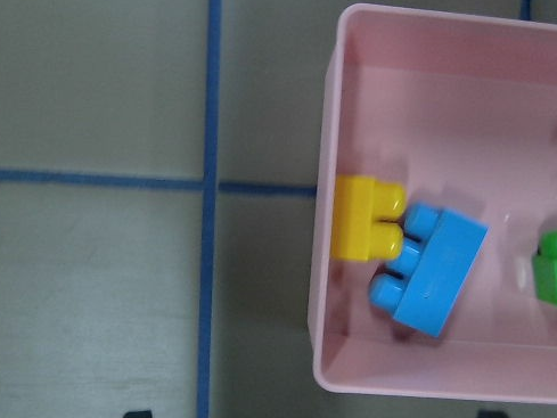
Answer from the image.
estimated 3D distance, pixel (359, 279) to pixel (235, 222): 11 cm
measured depth of pixel (455, 229): 41 cm
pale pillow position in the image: pale pillow not found
box in frame: yes
